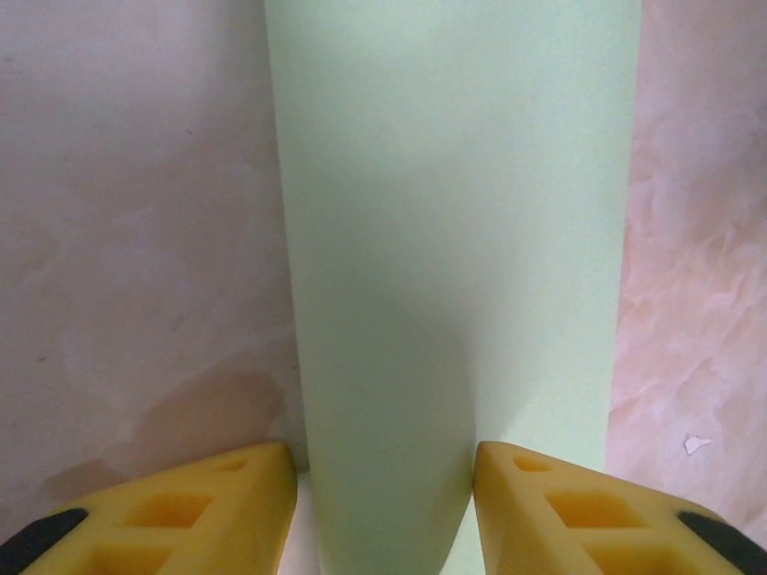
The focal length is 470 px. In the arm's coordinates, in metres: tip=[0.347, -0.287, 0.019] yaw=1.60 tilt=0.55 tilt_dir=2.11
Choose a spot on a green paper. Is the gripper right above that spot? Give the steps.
Green paper: at (453, 134)
Spot straight below the gripper: (379, 463)
Offset right in the image ≈ 0.016 m
Offset up in the image ≈ 0.064 m
Image right, in the arm's axes = (cos(yaw), sin(yaw)) = (cos(1.60), sin(1.60)) = (-0.029, 1.000)
Image up, in the arm's axes = (-sin(yaw), cos(yaw)) = (-1.000, -0.029)
Move = offset right × image right + offset up × image up = 0.016 × (-0.029, 1.000) + 0.064 × (-1.000, -0.029) = (-0.064, 0.014) m
New position = tip + move = (0.347, -0.287) + (-0.064, 0.014) = (0.283, -0.273) m
Length of the move = √((-0.064)² + 0.014²) = 0.066 m
Lined up (within 0.02 m)? 0.066 ≥ 0.02, so no
